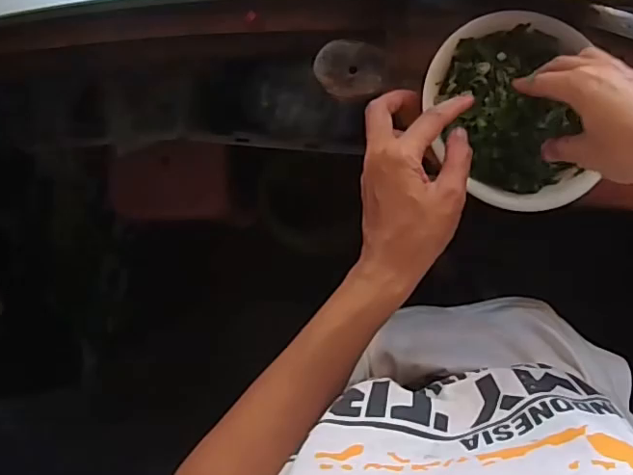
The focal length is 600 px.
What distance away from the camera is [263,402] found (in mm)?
375

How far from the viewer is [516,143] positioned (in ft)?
1.409

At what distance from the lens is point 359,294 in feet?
1.210

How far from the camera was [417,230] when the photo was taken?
0.364 meters
